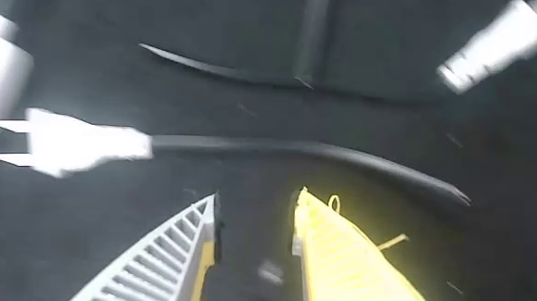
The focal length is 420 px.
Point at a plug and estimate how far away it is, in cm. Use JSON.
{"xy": [65, 144], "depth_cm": 17.8}
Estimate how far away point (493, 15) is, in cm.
19.0
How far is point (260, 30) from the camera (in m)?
0.185
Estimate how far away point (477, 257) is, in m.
0.180
